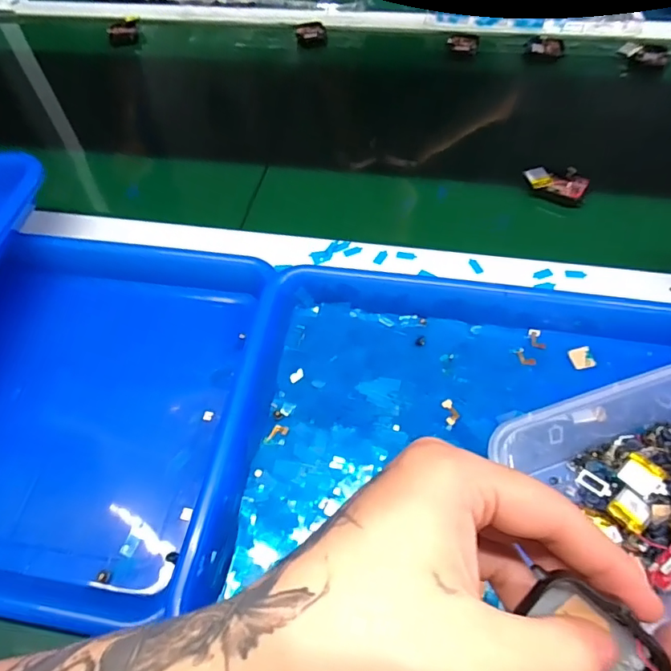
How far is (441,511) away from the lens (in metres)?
0.141

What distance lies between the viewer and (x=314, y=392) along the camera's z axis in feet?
1.034

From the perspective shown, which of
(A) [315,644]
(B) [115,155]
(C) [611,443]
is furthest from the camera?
(B) [115,155]

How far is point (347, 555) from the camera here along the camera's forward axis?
138 mm

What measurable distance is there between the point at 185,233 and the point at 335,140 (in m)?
0.718

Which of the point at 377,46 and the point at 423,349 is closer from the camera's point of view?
the point at 423,349

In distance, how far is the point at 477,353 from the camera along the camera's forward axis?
1.091 feet

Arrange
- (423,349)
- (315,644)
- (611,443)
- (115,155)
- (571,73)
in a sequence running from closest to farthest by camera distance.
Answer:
(315,644) < (611,443) < (423,349) < (571,73) < (115,155)

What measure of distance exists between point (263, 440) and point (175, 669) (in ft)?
0.557

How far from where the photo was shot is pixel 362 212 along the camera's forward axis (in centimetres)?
75.4

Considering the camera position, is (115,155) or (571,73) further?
(115,155)

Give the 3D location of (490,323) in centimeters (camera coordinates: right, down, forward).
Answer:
(11.1, -0.8, 34.2)

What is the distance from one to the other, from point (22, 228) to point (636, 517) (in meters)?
0.464

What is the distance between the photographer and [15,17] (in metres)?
0.688

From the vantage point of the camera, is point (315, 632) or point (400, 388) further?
point (400, 388)

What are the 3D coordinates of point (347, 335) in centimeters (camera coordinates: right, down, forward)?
(0.8, 0.0, 34.1)

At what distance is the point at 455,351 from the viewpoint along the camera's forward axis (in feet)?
1.091

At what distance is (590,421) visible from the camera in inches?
11.60

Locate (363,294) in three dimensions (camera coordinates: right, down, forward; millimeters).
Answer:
(20, -30, 347)

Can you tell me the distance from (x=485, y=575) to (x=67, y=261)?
14.53 inches

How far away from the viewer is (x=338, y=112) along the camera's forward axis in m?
1.006

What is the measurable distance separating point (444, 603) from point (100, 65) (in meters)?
1.156

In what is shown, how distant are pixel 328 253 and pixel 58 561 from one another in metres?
0.327
